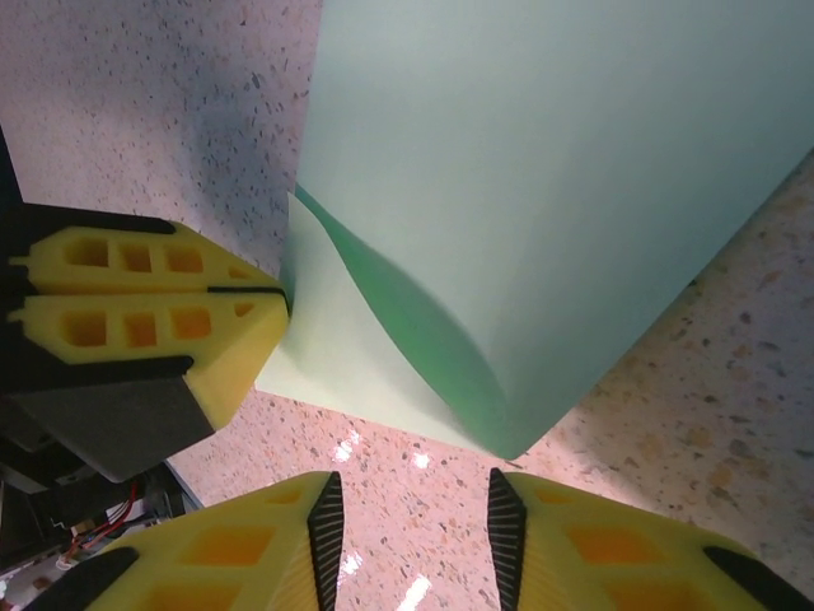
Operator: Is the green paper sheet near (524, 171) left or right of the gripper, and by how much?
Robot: 2.0 cm right
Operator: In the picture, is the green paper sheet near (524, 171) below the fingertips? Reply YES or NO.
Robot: NO
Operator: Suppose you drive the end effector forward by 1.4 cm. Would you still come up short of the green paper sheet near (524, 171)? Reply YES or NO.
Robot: YES
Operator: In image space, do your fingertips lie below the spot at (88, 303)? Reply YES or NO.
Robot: YES
